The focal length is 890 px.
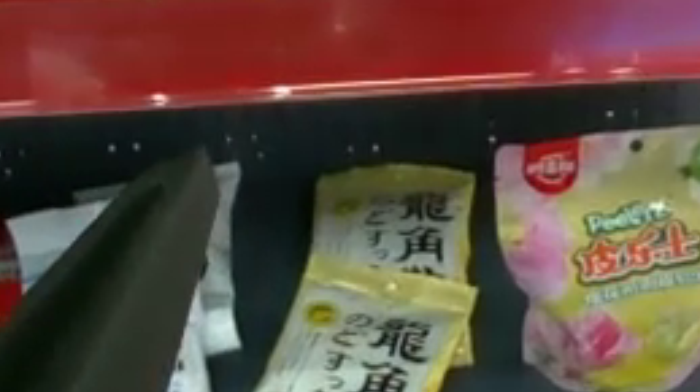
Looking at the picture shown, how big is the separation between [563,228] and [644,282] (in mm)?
66

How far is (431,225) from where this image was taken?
70.4 centimetres

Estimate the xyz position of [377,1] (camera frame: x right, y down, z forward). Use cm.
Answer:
(0.9, -5.9, 27.4)

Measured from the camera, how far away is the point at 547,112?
70.9 cm

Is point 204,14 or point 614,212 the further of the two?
point 614,212

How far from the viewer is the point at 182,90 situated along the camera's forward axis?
292 mm

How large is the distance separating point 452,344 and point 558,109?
0.214 metres

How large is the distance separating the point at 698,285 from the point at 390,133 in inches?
11.50

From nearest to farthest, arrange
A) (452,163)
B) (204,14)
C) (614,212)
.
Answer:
(204,14) < (614,212) < (452,163)

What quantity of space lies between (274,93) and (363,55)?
0.101 feet

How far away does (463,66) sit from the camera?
280 millimetres

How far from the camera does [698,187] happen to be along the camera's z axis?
0.510 meters

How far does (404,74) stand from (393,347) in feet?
1.245

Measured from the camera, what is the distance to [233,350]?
67.1 cm

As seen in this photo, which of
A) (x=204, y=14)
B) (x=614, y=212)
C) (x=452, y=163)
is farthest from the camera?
(x=452, y=163)

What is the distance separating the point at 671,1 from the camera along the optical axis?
0.870ft

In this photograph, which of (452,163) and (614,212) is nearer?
(614,212)

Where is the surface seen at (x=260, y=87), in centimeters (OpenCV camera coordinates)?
(-2.7, -3.3, 28.7)

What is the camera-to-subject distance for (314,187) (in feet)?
2.542

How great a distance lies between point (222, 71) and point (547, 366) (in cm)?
40.5

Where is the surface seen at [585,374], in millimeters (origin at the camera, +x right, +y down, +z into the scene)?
(161, 123, 592)

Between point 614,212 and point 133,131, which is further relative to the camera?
point 133,131

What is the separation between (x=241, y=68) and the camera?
28.7 centimetres
